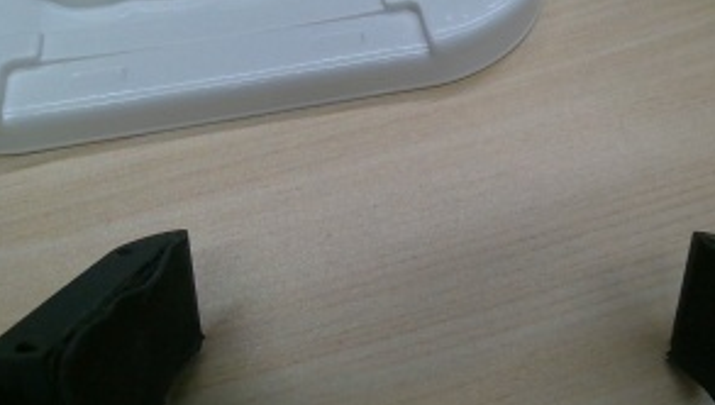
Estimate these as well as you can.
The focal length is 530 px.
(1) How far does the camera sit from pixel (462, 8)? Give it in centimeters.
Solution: around 12.5cm
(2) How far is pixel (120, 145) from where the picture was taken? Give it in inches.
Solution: around 5.0in
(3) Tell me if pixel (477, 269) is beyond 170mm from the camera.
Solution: no
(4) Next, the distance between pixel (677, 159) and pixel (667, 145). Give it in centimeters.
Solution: around 0.4cm
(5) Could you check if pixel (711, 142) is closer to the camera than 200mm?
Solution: yes
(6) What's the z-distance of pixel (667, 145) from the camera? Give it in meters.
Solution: around 0.119m
